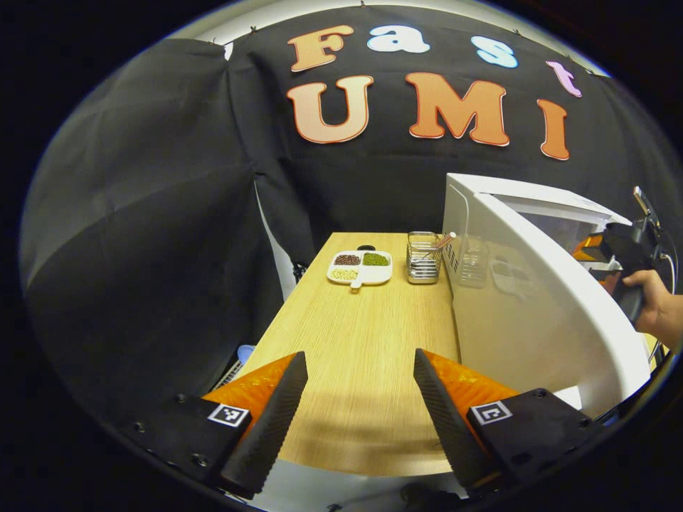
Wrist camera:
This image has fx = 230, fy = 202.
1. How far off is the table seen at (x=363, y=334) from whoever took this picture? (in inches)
15.4 in.
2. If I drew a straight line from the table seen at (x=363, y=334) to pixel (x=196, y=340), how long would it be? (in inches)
23.4 in.
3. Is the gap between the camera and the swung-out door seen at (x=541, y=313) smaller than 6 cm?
No.
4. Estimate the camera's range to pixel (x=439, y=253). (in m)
0.492 m.
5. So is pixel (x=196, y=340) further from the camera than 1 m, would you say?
No.
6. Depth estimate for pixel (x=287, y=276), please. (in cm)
113.8 cm.
